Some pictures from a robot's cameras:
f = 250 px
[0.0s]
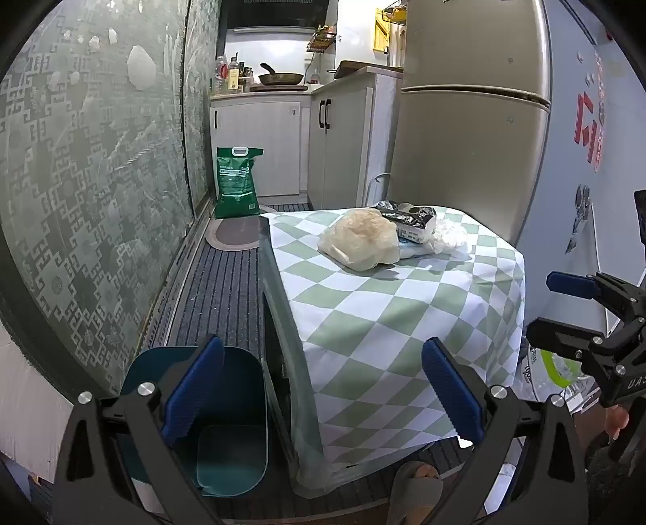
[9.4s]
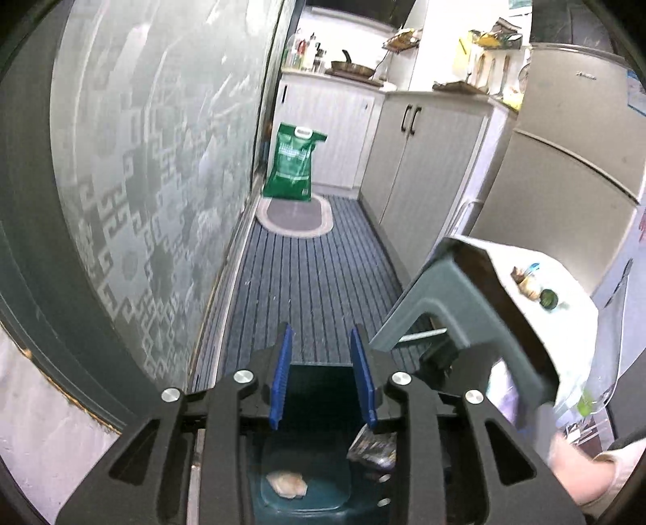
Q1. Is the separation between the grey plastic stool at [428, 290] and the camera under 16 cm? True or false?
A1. false

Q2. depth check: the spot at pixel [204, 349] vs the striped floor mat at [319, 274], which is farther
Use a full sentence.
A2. Between the spot at pixel [204, 349] and the striped floor mat at [319, 274], the more distant from the lens is the striped floor mat at [319, 274].

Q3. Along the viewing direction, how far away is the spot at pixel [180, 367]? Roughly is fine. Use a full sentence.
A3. The camera depth at the spot at pixel [180, 367] is 32 cm.

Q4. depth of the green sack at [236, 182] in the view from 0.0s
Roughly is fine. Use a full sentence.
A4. The depth of the green sack at [236, 182] in the view from 0.0s is 129 cm.

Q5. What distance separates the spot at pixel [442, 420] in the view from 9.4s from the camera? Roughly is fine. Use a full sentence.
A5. The distance from the camera to the spot at pixel [442, 420] in the view from 9.4s is 6 cm.

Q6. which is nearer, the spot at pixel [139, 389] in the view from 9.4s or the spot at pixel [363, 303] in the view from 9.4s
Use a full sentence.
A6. Looking at the spot at pixel [139, 389] in the view from 9.4s and the spot at pixel [363, 303] in the view from 9.4s, the camera sits closer to the spot at pixel [139, 389] in the view from 9.4s.

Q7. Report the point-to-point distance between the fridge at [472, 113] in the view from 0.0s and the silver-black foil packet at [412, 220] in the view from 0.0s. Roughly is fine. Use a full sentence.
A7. The Euclidean distance from the fridge at [472, 113] in the view from 0.0s to the silver-black foil packet at [412, 220] in the view from 0.0s measures 26 cm.

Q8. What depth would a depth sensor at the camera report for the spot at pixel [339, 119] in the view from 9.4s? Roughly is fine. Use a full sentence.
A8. Along the camera's viewing axis, the spot at pixel [339, 119] in the view from 9.4s is 120 cm out.

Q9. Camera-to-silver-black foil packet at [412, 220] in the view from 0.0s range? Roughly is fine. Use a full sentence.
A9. The distance from the camera to the silver-black foil packet at [412, 220] in the view from 0.0s is 24 cm.

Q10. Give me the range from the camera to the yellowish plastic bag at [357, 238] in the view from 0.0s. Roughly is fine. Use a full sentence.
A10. The yellowish plastic bag at [357, 238] in the view from 0.0s sits 22 cm from the camera.

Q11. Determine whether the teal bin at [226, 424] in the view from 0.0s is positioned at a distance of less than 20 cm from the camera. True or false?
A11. false

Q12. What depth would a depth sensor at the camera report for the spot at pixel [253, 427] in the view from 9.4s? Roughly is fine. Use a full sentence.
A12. The spot at pixel [253, 427] in the view from 9.4s sits 7 cm from the camera.

